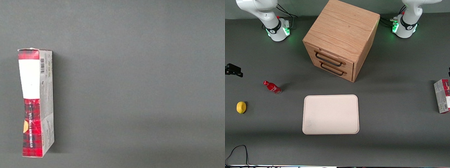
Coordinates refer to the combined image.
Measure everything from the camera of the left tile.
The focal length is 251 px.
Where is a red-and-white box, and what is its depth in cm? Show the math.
Pixel: (35, 101)
Edge pixels: (35, 48), (37, 157)
Size in pixels = √((37 − 35)² + (157 − 48)²) = 109 px
True size ≈ 20.8 cm
Depth = focal length × true size ÷ size in pixels = 251 × 20.8 ÷ 109 = 47.9 cm
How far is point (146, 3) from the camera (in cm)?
50.5
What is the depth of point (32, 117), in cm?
45.7
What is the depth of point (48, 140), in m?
0.513
